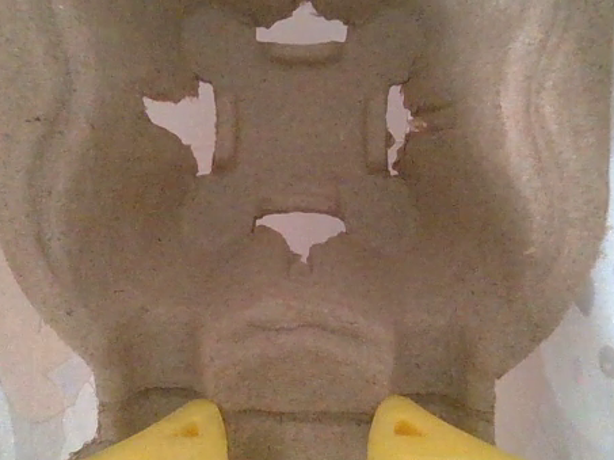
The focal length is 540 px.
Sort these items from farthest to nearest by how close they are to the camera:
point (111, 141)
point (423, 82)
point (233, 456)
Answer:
point (423, 82), point (111, 141), point (233, 456)

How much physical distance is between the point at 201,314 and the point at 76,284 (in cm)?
2.1

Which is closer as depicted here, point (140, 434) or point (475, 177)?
point (140, 434)

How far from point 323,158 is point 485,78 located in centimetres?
3.9

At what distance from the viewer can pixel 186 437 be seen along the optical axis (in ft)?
0.255

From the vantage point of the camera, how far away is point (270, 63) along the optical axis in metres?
0.120

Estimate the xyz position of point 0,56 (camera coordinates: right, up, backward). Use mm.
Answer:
(-48, 27, -82)

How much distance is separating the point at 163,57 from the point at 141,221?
3.4 cm

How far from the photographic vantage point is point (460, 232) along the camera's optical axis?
0.341ft

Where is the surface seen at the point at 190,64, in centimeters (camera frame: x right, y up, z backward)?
(-2.6, 3.7, -11.8)

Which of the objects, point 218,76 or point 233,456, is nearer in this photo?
point 233,456

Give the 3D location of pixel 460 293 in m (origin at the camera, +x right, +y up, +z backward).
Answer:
(0.028, -0.012, -0.098)

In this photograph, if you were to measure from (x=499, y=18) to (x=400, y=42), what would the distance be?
1.03 inches

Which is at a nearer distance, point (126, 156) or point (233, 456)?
point (233, 456)

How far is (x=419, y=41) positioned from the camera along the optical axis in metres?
0.114

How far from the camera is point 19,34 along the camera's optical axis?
3.22 inches

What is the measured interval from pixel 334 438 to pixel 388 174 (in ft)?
0.194

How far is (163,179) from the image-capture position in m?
0.111

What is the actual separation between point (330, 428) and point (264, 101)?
0.232ft

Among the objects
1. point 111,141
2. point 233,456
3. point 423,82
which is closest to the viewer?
point 233,456

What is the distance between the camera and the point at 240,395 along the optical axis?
88 mm

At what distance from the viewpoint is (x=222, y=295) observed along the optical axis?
0.097m

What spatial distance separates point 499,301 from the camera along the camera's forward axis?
0.301 ft
